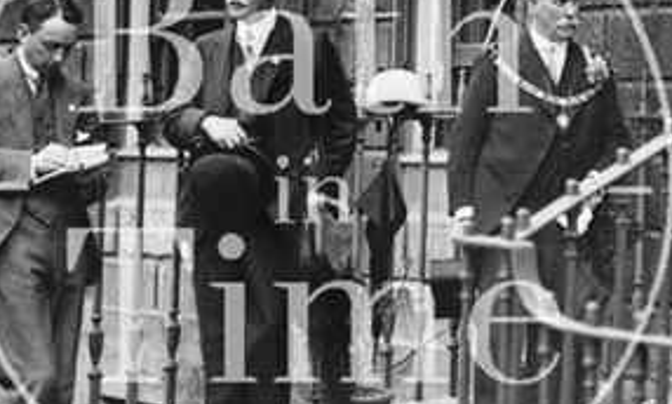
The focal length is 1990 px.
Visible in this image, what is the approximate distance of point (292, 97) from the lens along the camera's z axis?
7564 mm

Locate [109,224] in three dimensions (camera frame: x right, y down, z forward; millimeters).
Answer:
(-1575, 155, 13802)

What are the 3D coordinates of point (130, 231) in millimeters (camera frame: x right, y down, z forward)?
(-1415, 202, 13679)

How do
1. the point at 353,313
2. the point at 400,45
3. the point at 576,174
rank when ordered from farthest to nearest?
the point at 400,45 > the point at 353,313 > the point at 576,174

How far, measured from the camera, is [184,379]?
1206 cm

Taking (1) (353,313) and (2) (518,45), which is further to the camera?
(1) (353,313)

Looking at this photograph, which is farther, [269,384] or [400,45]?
[400,45]

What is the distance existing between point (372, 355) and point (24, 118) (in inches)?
119

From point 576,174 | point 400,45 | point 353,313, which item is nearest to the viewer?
point 576,174

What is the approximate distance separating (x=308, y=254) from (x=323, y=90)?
69 cm

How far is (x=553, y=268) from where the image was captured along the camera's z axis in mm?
7489

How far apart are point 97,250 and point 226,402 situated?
0.78 metres

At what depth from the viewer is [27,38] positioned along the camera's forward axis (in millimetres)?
7459

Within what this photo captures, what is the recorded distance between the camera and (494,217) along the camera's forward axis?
24.5 ft

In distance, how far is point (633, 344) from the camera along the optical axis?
5050 mm

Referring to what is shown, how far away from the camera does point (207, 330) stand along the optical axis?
25.2ft

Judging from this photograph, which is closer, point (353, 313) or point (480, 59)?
point (480, 59)

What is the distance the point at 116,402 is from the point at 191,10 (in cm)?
289

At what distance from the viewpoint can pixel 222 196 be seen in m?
7.52

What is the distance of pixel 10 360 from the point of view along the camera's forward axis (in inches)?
288

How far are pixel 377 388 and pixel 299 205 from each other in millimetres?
893

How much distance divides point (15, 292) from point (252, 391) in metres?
0.99

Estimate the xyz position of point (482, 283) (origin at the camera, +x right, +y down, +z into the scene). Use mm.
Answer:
(630, 348, 8545)
